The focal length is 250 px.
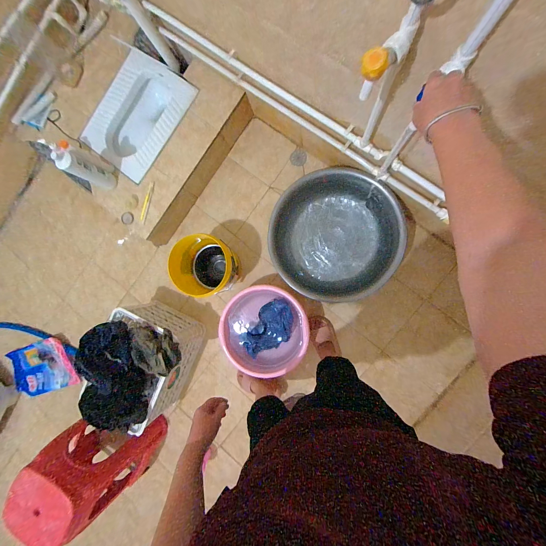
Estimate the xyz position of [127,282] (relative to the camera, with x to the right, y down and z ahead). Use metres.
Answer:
(-0.826, 0.054, 1.396)

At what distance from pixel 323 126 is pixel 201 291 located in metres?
0.86

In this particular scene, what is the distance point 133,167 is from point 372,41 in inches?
44.34

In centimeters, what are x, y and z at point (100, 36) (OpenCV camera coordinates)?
(-85.6, -117.3, 122.1)

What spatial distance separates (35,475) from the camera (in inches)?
41.60

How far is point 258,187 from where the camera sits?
4.189 feet

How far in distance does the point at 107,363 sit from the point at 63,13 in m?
1.67

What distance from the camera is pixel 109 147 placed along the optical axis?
122.9 cm

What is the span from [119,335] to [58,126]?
1.09m

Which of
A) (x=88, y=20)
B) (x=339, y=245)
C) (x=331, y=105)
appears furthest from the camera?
(x=88, y=20)

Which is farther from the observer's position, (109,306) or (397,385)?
(109,306)

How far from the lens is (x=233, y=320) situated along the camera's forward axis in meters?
1.14

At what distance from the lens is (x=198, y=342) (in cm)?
130.6

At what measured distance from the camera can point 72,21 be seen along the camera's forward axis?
3.991ft

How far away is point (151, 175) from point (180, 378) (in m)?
1.02

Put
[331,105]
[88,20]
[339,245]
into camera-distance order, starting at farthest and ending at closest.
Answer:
[88,20]
[339,245]
[331,105]

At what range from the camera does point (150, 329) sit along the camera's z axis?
1.04m

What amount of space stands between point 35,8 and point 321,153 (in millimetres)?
1452

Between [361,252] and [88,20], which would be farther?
[88,20]

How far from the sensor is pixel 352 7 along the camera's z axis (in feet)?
1.57

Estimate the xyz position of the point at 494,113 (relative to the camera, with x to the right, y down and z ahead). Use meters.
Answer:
(0.423, -0.304, 0.469)

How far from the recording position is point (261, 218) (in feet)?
4.14
